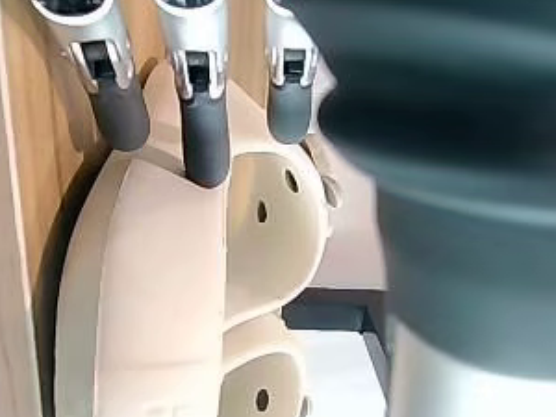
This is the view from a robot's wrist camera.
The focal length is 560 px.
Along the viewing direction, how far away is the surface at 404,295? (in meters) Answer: Around 0.063m.
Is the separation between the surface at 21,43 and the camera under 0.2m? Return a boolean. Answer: True
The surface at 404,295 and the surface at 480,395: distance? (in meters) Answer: roughly 0.013m
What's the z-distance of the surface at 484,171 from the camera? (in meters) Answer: Somewhere near 0.048m.
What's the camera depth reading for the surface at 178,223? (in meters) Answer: 0.124m or so.
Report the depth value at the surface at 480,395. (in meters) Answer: It's about 0.061m away.
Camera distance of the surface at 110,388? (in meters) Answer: The camera is 0.106m from the surface at 110,388.
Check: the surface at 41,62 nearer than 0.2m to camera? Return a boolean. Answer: True
